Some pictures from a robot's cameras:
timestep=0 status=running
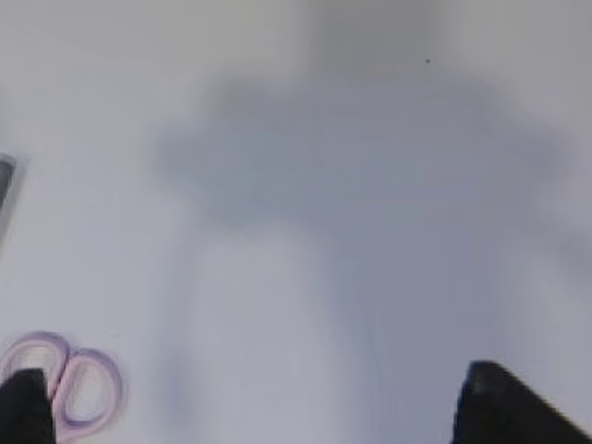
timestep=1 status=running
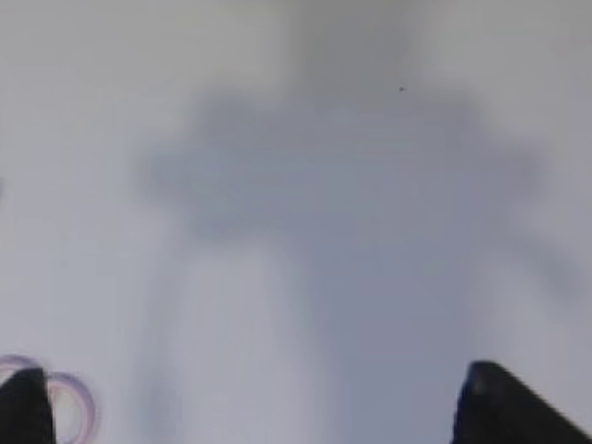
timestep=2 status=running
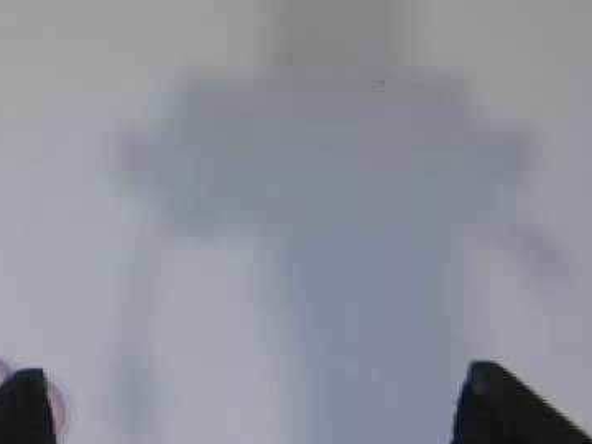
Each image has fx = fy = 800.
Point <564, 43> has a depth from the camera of 348 millimeters.
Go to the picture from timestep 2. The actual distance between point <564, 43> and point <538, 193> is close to 65 millimeters.
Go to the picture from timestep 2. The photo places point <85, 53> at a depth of 344 millimeters.
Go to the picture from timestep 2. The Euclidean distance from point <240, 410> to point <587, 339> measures 144 millimeters.
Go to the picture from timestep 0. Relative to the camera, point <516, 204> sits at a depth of 344 millimeters.
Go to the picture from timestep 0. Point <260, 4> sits 356 millimeters from the camera.
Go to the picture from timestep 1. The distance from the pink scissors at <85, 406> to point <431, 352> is 147 millimeters.
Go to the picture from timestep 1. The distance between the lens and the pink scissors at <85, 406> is 339 millimeters.
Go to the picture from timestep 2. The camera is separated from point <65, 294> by 334 millimeters.
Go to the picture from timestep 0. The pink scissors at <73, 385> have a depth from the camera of 341 millimeters.
